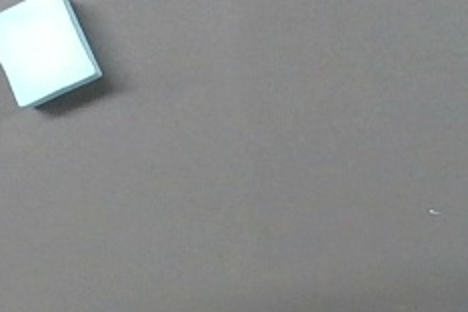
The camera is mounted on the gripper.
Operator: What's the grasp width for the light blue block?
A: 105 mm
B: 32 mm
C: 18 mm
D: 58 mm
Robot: D
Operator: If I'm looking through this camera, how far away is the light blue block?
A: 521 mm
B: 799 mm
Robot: A
